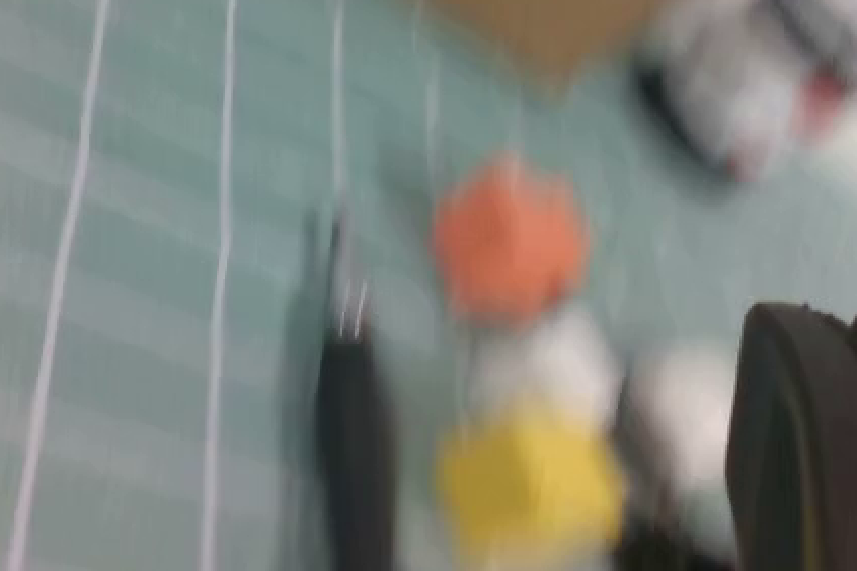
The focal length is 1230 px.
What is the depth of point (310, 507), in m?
0.330
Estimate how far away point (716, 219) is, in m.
0.616
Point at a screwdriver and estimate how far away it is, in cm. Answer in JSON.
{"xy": [353, 442], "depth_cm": 33.1}
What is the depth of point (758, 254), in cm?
62.7
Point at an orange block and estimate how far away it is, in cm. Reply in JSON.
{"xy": [507, 233], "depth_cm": 40.2}
